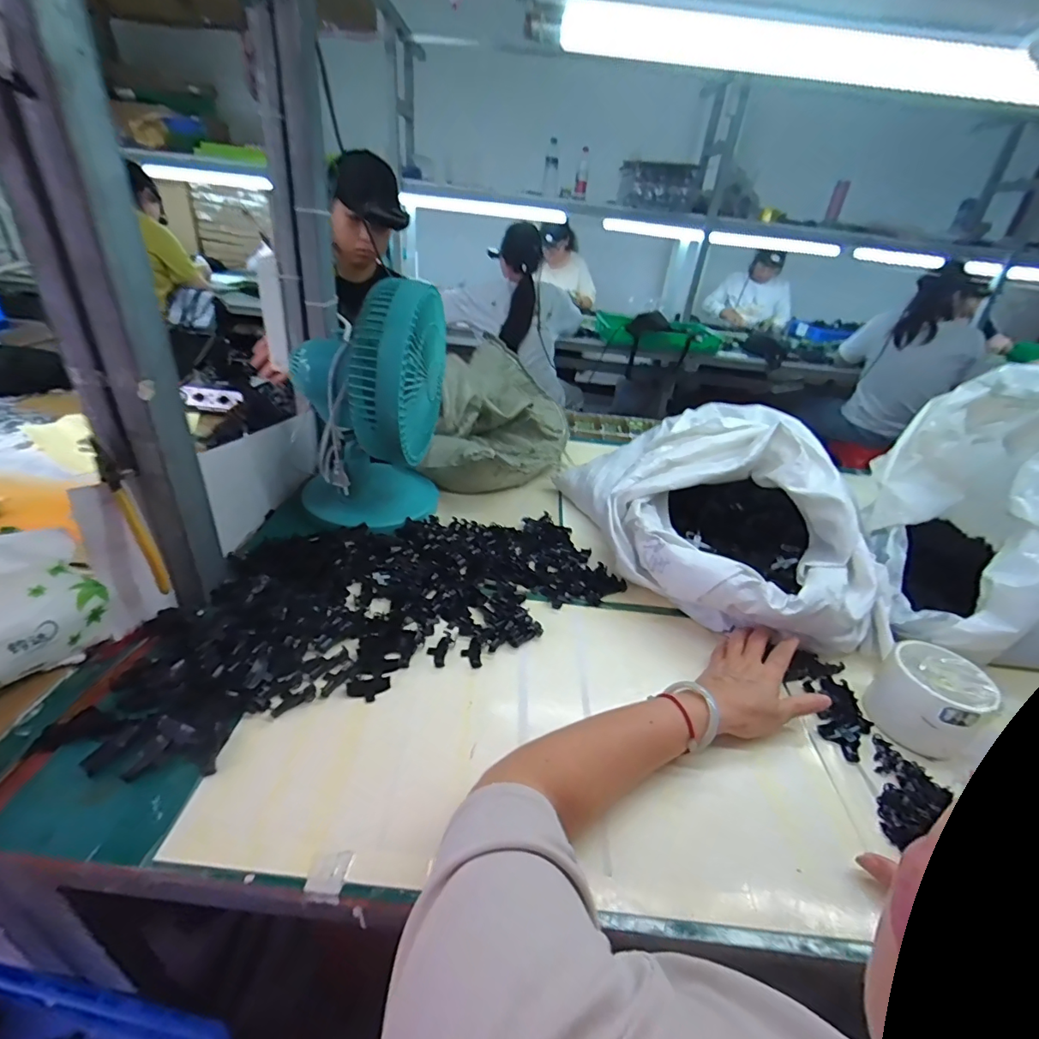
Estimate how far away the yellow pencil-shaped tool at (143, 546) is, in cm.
47.5
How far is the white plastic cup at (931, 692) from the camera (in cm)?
49.3
